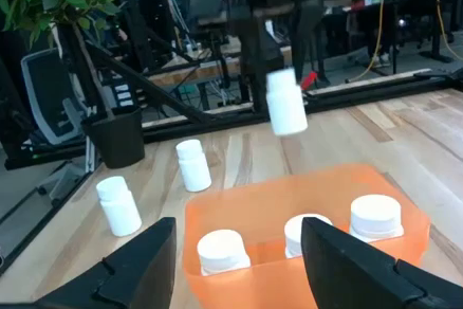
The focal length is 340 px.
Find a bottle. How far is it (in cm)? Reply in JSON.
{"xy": [115, 196], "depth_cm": 42.7}
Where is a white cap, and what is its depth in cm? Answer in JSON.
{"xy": [376, 208], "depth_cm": 26.1}
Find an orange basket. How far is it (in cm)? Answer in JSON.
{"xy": [252, 296], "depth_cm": 25.5}
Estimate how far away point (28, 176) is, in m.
3.383
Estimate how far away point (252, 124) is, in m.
0.740
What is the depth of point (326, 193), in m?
0.362
